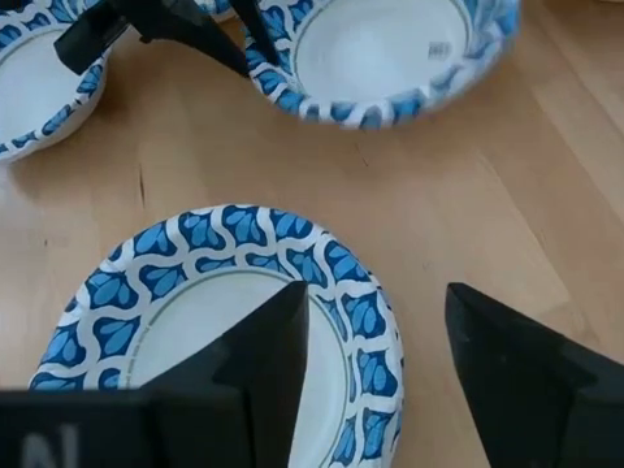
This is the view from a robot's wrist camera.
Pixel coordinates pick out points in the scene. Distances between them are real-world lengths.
Euclidean pixel (x=290, y=189)–pixel (x=338, y=423): 158 mm
pixel (x=338, y=423) camera distance: 223 mm
pixel (x=342, y=174) camera range: 296 mm
